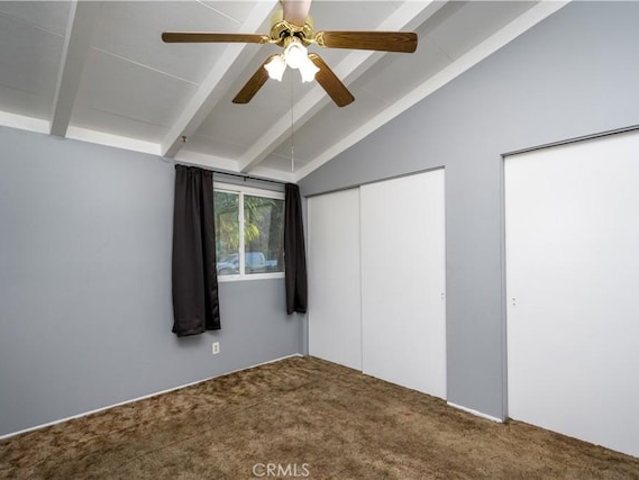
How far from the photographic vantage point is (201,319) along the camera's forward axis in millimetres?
3042

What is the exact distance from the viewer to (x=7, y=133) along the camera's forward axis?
7.51 feet

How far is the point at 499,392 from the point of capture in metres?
2.34

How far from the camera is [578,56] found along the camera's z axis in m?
2.03

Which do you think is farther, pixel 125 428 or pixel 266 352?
pixel 266 352

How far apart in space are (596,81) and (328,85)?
1.72 meters

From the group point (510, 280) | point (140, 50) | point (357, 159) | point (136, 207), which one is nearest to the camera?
point (140, 50)

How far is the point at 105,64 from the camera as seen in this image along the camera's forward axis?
208cm

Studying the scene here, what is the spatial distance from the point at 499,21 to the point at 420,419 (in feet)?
9.68

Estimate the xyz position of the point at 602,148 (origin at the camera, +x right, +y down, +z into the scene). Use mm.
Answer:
(1807, -581, 2007)

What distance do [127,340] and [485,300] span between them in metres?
2.99

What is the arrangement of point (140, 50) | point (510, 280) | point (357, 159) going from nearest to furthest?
point (140, 50), point (510, 280), point (357, 159)

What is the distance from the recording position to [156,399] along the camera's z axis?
110 inches

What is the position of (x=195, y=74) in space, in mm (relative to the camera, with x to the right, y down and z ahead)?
(-885, -1183, 2270)

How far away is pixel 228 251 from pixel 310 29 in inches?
99.2

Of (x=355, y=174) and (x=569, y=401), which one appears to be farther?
(x=355, y=174)

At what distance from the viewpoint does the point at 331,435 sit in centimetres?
220

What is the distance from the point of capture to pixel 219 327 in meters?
3.16

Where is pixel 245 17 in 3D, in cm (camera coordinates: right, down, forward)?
(-45, -135, 193)

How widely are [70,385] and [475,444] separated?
3.00 metres

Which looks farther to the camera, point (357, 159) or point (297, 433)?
point (357, 159)

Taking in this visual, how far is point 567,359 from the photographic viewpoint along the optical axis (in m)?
2.15

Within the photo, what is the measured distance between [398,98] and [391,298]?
74.2 inches
